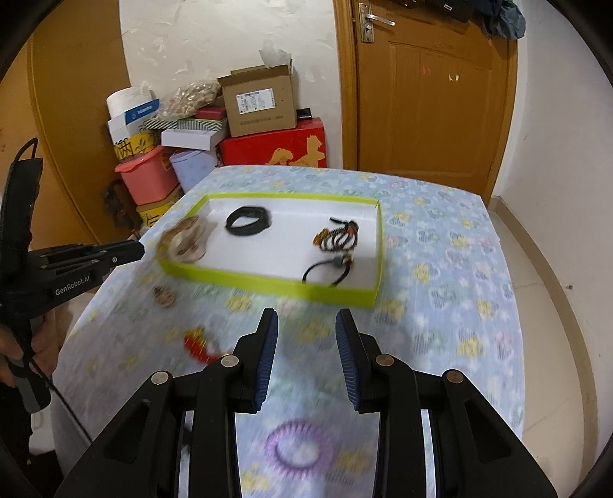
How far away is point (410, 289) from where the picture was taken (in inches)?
9.41

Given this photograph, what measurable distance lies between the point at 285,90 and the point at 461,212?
680 mm

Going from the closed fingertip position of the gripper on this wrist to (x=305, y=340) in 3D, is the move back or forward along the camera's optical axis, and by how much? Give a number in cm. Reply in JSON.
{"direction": "forward", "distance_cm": 8.3}

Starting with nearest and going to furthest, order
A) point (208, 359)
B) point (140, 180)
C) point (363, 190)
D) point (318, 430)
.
1. point (318, 430)
2. point (208, 359)
3. point (363, 190)
4. point (140, 180)

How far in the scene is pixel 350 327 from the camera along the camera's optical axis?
98 millimetres

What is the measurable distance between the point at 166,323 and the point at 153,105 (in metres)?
0.992

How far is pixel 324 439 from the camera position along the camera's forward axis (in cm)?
14.6

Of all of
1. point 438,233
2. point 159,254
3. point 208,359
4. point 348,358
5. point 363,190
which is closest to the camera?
point 348,358

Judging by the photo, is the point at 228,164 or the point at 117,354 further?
the point at 228,164

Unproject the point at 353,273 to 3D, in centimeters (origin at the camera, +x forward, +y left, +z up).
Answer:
(26.1, -5.4, -1.8)

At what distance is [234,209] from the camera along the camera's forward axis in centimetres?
36.6

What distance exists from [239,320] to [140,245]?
0.128 metres

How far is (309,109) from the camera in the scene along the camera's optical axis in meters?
0.833

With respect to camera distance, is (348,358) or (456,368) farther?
(456,368)

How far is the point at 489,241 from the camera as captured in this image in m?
0.272

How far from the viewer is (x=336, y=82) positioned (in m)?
0.747

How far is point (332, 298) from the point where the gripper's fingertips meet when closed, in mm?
102

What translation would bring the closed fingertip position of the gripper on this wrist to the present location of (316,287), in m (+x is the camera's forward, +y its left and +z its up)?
(0.091, -0.009, 0.008)

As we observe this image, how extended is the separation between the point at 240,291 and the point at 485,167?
1.346m

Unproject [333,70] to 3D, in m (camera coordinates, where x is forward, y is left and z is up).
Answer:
(0.706, -0.110, 0.733)

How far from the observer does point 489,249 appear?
0.865 feet

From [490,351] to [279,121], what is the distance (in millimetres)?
860

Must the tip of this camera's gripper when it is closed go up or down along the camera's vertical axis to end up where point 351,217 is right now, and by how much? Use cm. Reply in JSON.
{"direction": "up", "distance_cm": 9.4}

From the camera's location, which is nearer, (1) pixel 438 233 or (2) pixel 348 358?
(2) pixel 348 358

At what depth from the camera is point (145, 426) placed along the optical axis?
41mm

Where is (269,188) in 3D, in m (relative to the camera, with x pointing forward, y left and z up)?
(0.411, 0.066, 0.125)

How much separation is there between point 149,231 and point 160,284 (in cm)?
15.7
